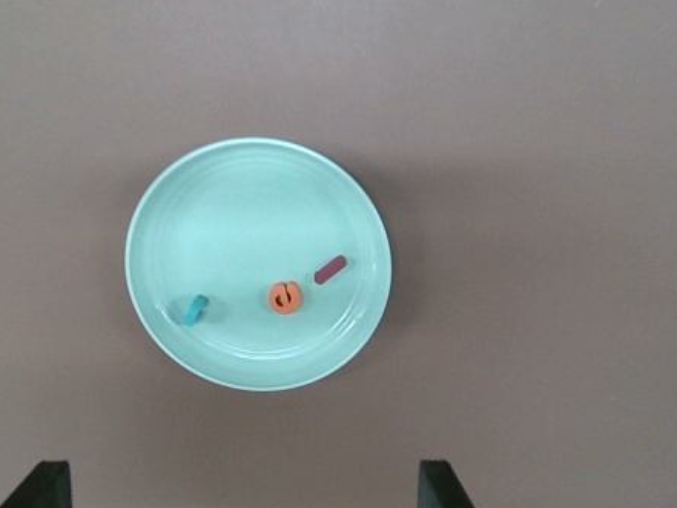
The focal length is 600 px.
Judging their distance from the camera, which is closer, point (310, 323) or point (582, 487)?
point (310, 323)

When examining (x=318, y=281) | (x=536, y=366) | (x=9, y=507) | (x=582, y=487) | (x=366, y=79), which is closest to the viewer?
(x=9, y=507)

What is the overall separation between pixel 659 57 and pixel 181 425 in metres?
0.461

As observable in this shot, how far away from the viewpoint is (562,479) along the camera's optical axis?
529 mm

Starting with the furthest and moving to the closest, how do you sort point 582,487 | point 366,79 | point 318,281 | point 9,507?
point 582,487 > point 318,281 > point 366,79 > point 9,507

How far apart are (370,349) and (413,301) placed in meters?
0.053

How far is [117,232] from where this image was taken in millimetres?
451

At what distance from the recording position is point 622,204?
1.501 feet

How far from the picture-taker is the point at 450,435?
513 mm

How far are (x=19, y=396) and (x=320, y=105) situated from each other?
14.00 inches

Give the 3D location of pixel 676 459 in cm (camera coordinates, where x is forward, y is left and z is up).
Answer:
(52.6, -28.3, -17.3)

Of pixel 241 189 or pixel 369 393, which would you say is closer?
pixel 241 189

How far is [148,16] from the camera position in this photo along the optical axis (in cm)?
40.5

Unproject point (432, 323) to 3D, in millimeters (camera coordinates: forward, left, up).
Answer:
(482, -73, -55)

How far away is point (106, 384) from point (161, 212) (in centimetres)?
16.5

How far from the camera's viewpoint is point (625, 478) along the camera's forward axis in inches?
20.87

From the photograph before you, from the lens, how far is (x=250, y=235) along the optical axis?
1.481 ft

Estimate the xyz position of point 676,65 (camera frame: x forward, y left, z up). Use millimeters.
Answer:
(429, -232, 131)

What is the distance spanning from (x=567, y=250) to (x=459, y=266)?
0.265 feet

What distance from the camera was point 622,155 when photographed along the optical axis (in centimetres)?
44.7

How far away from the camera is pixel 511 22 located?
41.6 cm

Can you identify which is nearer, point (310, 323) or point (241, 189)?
point (241, 189)

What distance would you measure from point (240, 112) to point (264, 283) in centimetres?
13.1
